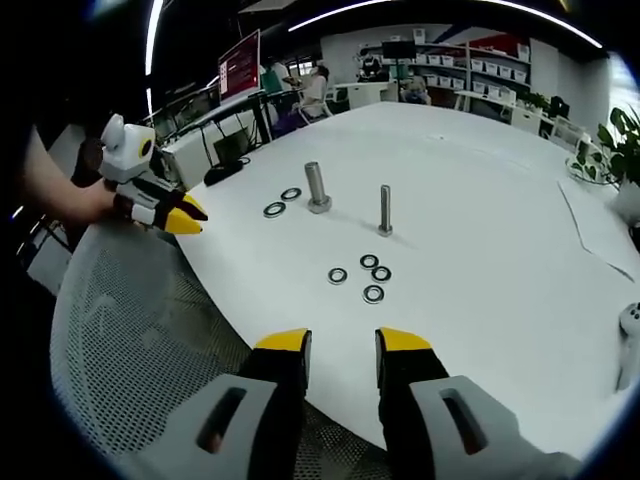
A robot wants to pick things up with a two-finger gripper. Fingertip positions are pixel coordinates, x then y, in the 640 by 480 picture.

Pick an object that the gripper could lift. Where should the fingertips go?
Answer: [[365, 220], [404, 203]]

